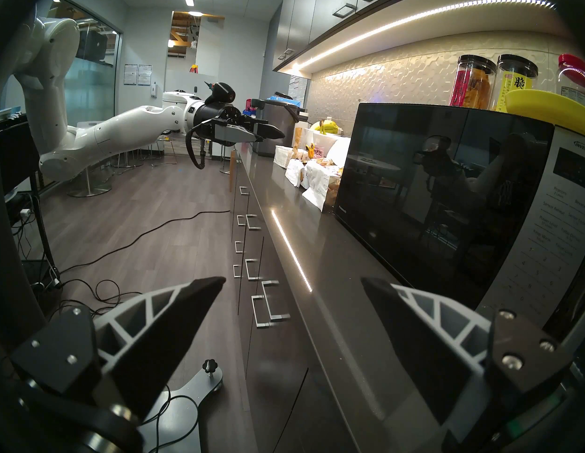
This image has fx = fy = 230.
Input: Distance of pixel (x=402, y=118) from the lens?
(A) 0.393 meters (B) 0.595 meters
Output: A
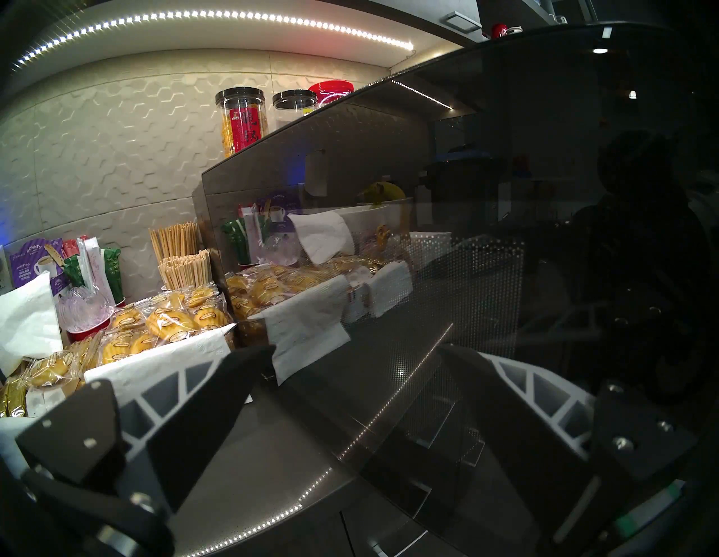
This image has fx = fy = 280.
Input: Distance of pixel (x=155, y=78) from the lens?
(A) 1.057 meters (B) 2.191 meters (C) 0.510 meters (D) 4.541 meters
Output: C
